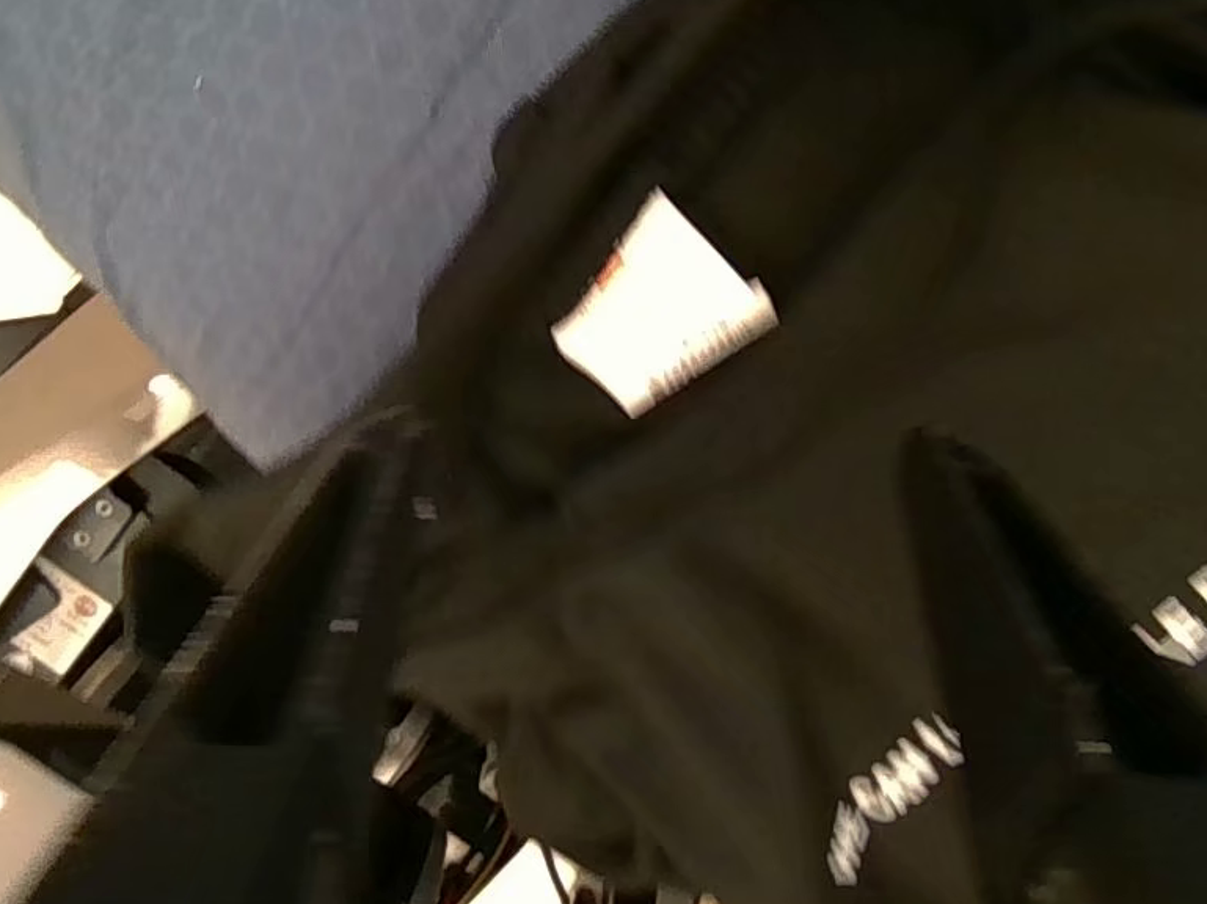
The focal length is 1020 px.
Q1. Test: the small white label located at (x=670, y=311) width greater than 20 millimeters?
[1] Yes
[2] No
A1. 1

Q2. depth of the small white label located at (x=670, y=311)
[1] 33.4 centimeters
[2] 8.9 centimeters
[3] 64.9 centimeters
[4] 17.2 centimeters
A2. 4

